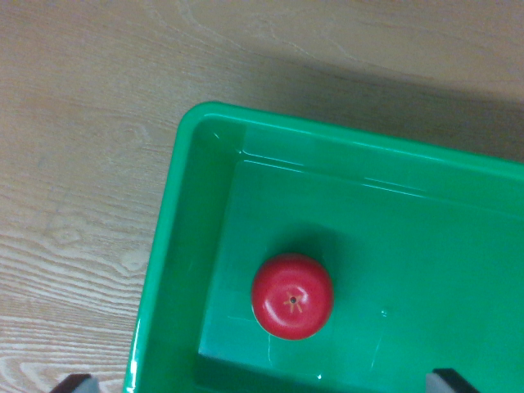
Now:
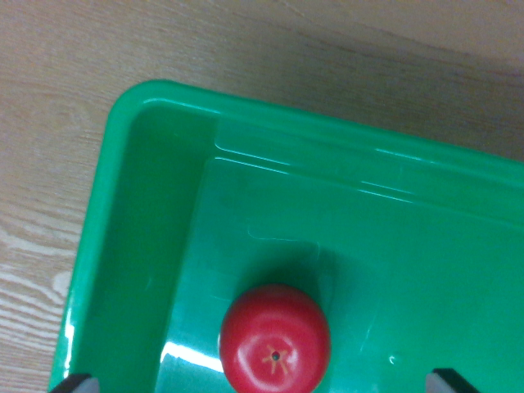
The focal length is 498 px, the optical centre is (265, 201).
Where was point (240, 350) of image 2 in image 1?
[266, 298]
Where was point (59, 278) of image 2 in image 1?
[126, 256]
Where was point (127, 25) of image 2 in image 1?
[176, 64]
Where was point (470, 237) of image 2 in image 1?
[439, 216]
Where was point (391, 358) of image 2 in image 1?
[382, 312]
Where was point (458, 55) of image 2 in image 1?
[424, 79]
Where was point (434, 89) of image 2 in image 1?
[407, 105]
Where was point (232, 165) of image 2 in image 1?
[256, 166]
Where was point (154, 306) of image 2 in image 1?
[201, 271]
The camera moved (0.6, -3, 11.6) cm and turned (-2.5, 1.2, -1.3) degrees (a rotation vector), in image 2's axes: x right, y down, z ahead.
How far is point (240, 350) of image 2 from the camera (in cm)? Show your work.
Match in image 1: (266, 298)
Lens distortion: small
Corrected for the turn = (266, 298) rotated by (2.5, -1.2, 1.3) degrees = (254, 276)
Disparity in y = 276 - 350 = -74 px
Pixels from centre = 276 - 201 = 75 px
Depth = (focal length * move down - pixels from centre * move ahead) / disparity = (498 * (-3) - 75 * 11.6) / (-74) = (-1494 - 870) / (-74) = -2364 / (-74) = 31.9 cm
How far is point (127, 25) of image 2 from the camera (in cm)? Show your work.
Match in image 1: (176, 64)
Lens distortion: small
Corrected for the turn = (176, 64) rotated by (2.5, -1.2, 1.3) degrees = (167, 38)
Disparity in x = 167 - 127 = 40 px
Pixels from centre = 167 - 265 = -98 px
Depth = (focal length * move right - pixels from centre * move ahead) / disparity = (498 * 0.6 - (-98) * 11.6) / 40 = (298.8 - (-1136.8)) / 40 = 1435.6 / 40 = 35.9 cm
